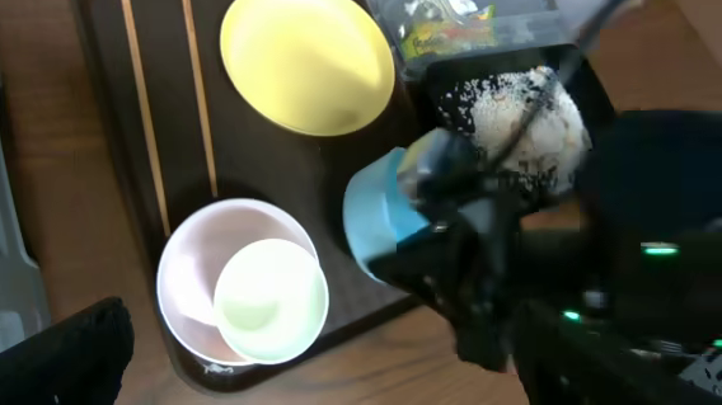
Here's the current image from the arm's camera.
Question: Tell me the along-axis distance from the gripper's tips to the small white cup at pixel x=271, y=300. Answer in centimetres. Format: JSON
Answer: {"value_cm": 13.3}

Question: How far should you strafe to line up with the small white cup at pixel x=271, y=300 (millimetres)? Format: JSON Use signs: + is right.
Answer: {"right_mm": -30}

